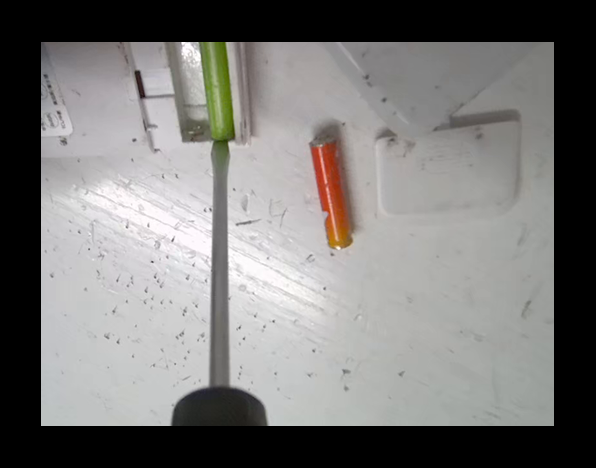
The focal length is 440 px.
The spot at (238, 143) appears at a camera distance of 7 inches.
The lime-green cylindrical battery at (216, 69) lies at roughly 6 inches from the camera.
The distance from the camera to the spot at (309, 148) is 7 inches.
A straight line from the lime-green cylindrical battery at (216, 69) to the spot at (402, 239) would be 4 inches long.
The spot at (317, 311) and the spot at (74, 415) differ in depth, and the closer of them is the spot at (317, 311).
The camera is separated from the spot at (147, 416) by 10 inches.
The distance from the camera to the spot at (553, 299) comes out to 8 inches.
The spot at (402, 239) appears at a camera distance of 8 inches.
